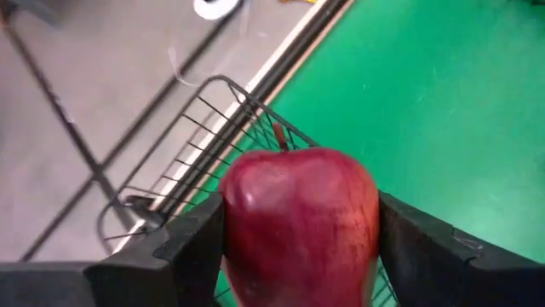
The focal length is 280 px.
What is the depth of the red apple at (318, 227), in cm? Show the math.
Real size ~ 5.1 cm
Opposite edges: (226, 227), (378, 227)
Apparent size = 378 - 226 = 152 px
Distance from the camera = focal length * real size / apparent size = 280 * 5.1 / 152 = 9.4 cm
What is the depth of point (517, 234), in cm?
27.1
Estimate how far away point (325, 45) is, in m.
0.40
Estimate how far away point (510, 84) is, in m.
0.30
